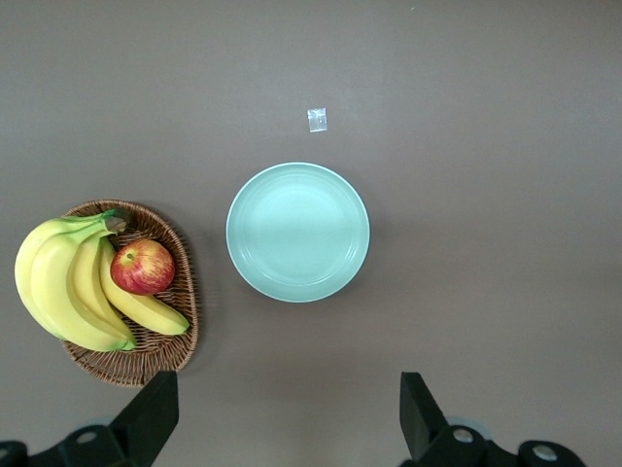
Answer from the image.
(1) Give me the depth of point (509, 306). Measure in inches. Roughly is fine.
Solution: 22 in
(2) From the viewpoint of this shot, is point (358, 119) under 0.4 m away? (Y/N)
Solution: N
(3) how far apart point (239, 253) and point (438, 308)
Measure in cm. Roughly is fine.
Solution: 31 cm
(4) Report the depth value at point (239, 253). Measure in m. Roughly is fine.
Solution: 0.53 m
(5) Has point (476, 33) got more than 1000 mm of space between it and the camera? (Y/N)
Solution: N
